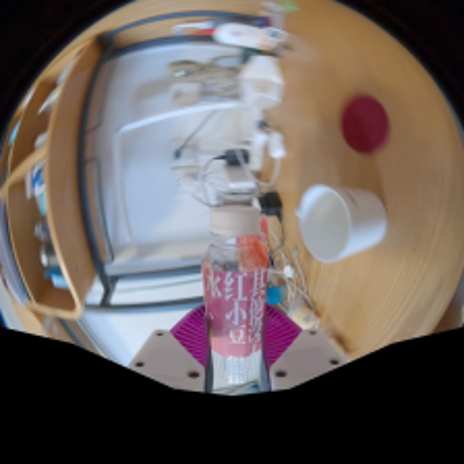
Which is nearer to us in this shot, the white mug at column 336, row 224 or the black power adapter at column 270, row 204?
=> the white mug
